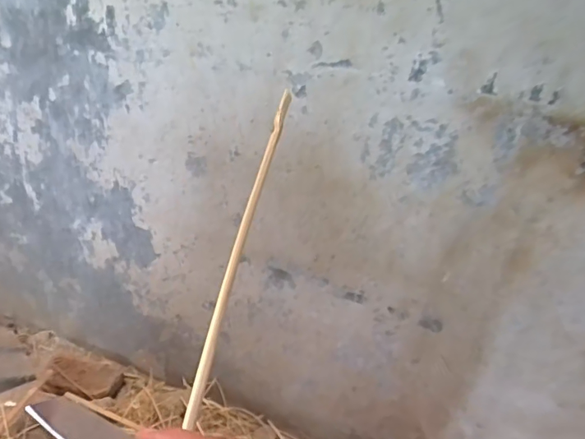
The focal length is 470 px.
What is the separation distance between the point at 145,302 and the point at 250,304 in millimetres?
250

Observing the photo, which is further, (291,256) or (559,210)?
(291,256)

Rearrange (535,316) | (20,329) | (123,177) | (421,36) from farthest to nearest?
(20,329) → (123,177) → (535,316) → (421,36)

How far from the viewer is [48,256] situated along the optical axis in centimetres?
110.8

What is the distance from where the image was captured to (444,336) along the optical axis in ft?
2.755

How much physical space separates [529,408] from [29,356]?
108.4cm

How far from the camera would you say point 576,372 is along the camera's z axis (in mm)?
779

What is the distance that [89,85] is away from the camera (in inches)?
35.24

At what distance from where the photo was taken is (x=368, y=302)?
86.4cm

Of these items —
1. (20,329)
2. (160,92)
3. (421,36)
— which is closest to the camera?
(421,36)

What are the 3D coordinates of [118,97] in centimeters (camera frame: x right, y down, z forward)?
(-33.2, -23.3, 88.1)

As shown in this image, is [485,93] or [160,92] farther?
[160,92]

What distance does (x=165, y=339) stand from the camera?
42.25 inches

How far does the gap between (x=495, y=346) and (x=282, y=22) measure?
24.61 inches

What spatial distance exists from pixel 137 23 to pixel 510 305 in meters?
0.780

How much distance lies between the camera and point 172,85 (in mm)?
841

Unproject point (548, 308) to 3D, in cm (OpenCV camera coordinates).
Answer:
(38.7, 13.6, 75.8)

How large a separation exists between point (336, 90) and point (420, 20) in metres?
0.149

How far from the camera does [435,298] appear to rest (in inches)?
32.32

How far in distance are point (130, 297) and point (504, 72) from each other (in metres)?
0.845

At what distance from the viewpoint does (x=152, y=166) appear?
91.3 cm

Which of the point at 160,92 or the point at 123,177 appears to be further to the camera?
the point at 123,177

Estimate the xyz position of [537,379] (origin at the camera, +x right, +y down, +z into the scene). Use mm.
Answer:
(393, 258, 801)
